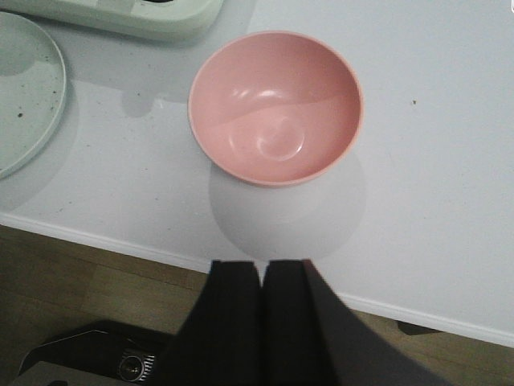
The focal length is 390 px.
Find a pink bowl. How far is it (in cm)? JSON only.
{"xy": [275, 98], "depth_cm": 36.1}
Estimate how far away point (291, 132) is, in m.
0.35
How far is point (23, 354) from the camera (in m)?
1.03
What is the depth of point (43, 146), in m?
0.36
